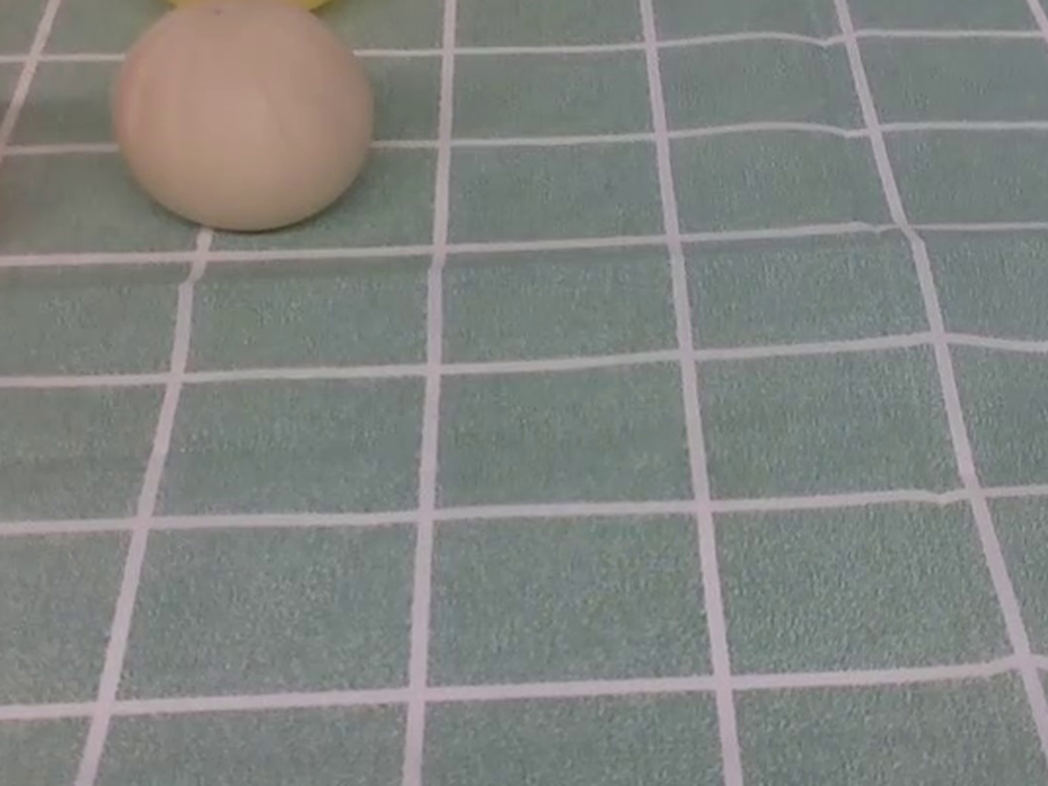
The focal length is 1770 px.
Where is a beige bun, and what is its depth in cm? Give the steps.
Position in the image: (241, 83)
Opposite edges: (114, 116), (372, 116)
Span in pixels = 372 - 114 = 258 px
True span ≈ 5.1 cm
Distance from the camera = focal length · true span / span in pixels = 1770 · 5.1 / 258 = 35.0 cm
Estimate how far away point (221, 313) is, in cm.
35.0
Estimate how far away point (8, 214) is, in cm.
37.4
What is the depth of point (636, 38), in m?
0.425
